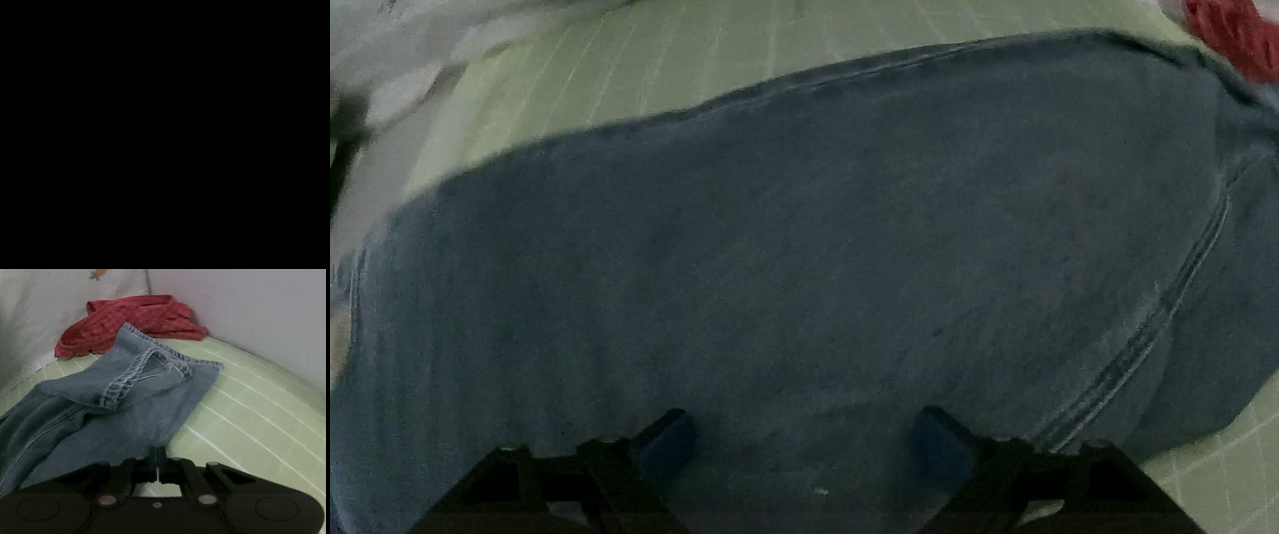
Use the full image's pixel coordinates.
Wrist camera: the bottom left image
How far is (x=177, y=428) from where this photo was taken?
191 mm

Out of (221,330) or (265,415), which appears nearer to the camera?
(265,415)

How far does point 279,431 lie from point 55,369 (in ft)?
1.431

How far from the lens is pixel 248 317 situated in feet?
0.928

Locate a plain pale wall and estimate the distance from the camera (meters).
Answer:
(247, 307), 0.273 meters

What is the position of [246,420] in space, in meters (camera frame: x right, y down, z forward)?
(0.106, 0.024, 0.195)

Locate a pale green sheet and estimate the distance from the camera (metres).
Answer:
[258,415], 0.199 metres

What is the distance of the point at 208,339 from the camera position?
0.344 meters

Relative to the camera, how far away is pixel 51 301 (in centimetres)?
29.3

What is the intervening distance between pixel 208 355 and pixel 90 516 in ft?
0.997

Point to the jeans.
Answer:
(118,396)

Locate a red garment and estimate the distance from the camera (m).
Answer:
[137,321], 0.328 m

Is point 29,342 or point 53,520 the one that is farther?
point 29,342

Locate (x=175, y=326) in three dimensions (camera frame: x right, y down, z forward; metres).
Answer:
(0.027, -0.162, 0.339)

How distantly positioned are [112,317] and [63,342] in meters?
0.125

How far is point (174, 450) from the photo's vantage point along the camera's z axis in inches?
6.94

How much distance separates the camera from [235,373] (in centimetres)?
26.0

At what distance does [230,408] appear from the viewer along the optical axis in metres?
0.210

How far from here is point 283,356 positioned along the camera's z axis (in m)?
0.262

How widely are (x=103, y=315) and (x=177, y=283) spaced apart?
0.726ft

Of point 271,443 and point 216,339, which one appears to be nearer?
point 271,443
